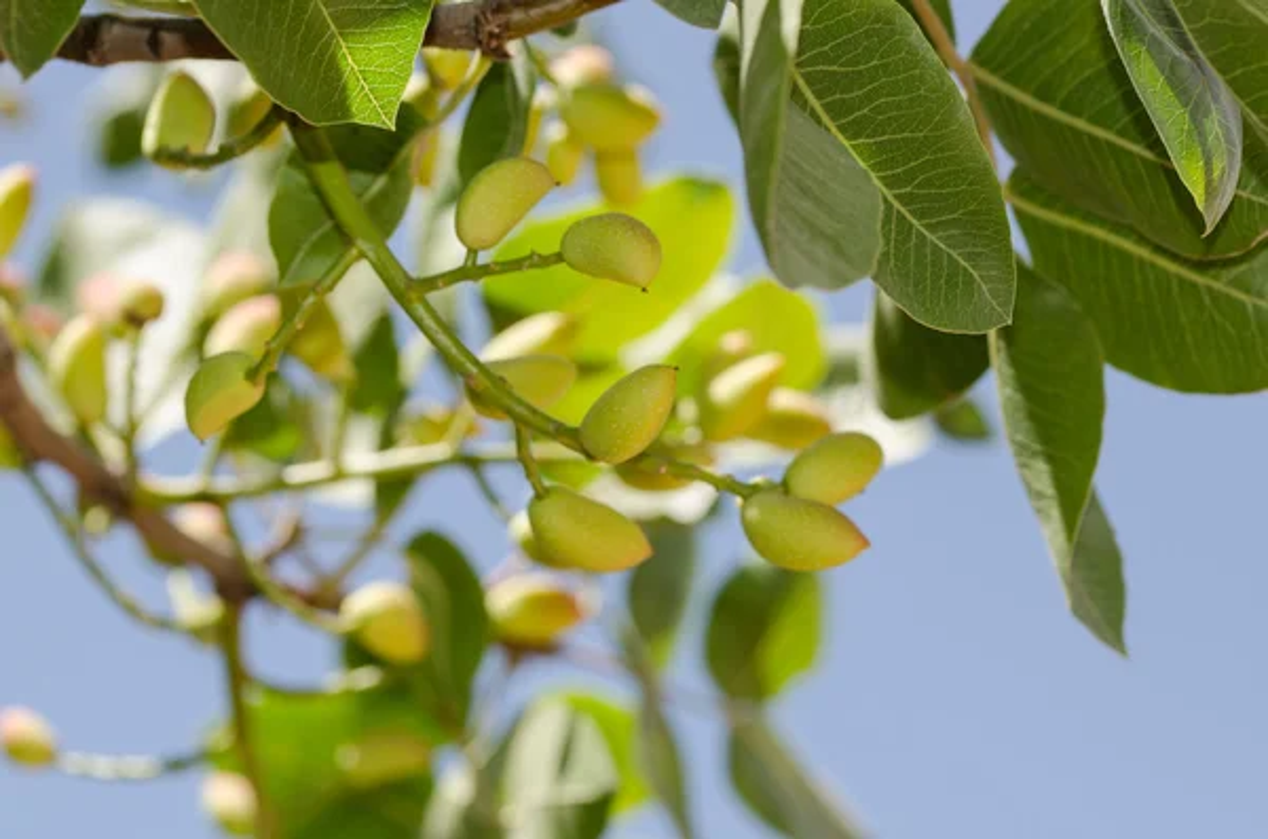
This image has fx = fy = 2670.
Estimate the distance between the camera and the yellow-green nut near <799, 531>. 439 mm
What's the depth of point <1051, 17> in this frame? 455 mm
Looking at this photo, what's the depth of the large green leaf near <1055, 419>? 458 mm
